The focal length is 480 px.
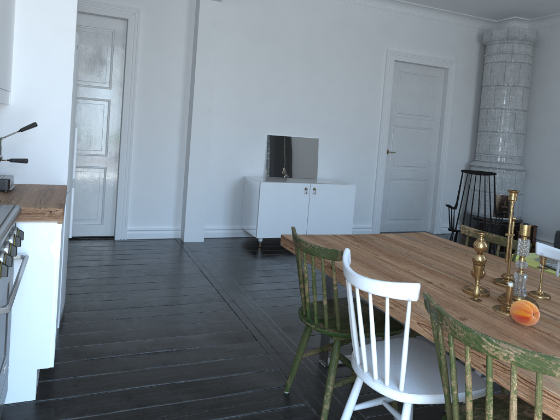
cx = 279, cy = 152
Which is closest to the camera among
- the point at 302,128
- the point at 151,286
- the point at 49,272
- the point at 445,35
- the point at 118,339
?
the point at 49,272

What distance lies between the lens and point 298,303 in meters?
3.67

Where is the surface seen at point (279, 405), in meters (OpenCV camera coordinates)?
(0.00, 1.20, 2.28)

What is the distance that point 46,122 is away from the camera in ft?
9.26

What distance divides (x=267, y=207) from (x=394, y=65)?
8.72 ft

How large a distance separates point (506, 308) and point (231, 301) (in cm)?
227

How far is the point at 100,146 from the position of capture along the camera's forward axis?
5118 mm

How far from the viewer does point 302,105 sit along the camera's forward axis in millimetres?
5945

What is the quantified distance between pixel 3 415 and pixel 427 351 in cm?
182

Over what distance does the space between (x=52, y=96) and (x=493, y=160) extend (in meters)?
5.66

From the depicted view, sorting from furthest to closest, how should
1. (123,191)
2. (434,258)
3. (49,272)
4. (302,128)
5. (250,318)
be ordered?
(302,128), (123,191), (250,318), (434,258), (49,272)

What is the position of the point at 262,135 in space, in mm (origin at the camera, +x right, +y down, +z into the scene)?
(-213, -200, 5766)

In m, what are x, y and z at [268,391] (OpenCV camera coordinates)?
(-0.06, 1.19, 2.40)

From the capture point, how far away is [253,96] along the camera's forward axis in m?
5.69

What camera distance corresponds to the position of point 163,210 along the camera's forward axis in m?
5.37

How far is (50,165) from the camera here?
2.85 metres

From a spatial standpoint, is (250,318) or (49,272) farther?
(250,318)

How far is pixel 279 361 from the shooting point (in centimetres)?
272

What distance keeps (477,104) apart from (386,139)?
168cm

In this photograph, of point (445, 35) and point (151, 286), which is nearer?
point (151, 286)

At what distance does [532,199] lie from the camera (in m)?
6.64

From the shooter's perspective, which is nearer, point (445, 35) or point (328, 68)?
point (328, 68)

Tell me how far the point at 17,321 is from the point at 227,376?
3.45 ft
